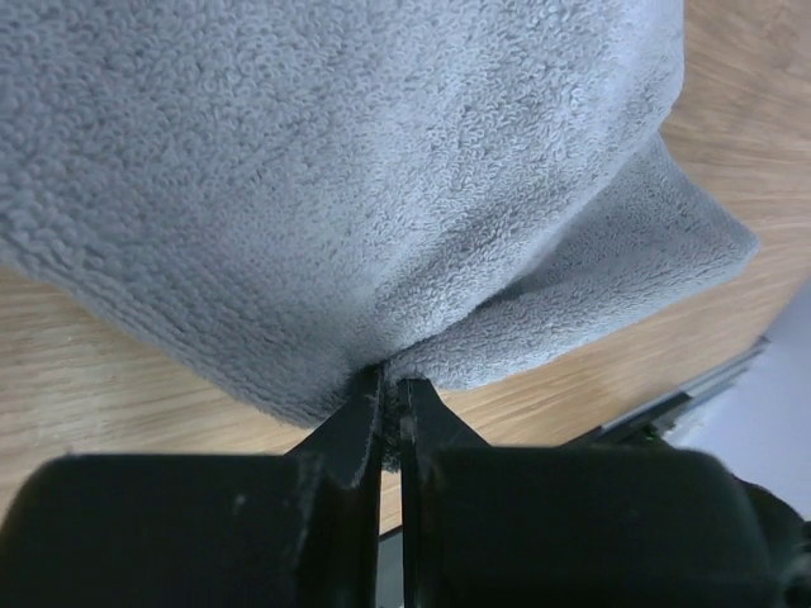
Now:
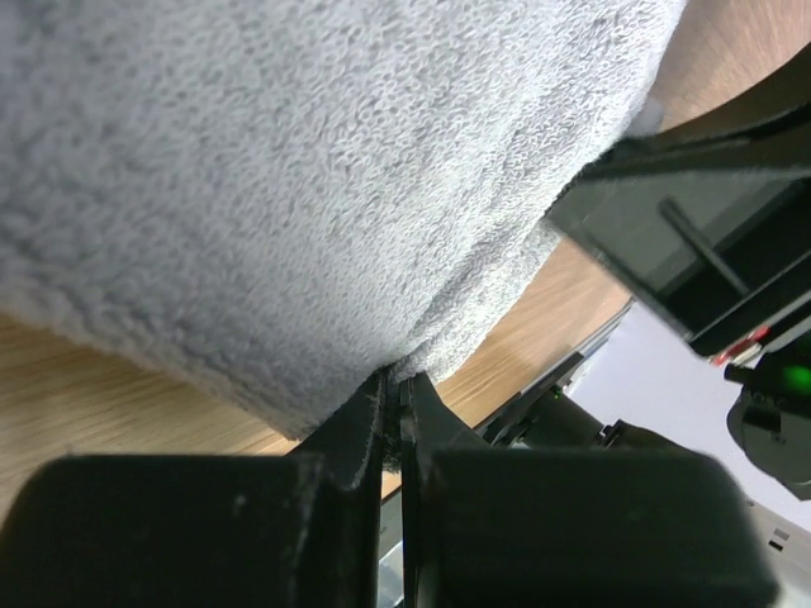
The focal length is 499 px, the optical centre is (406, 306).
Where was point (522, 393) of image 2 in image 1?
[605, 428]
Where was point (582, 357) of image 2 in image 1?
[690, 399]
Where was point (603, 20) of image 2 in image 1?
out of view
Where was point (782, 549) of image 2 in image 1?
out of view
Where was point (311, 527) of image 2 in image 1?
on the gripper
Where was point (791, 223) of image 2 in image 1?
out of view
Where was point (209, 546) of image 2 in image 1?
on the gripper
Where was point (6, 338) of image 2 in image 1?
out of view
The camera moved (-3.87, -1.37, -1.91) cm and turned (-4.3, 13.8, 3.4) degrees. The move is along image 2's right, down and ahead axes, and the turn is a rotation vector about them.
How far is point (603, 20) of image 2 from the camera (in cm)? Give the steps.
In image 1: out of view, so can't triangulate
Depth by eye ~ 11.4 cm
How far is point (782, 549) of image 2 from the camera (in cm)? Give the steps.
In image 1: out of view, so can't triangulate
Depth by eye ~ 34.8 cm
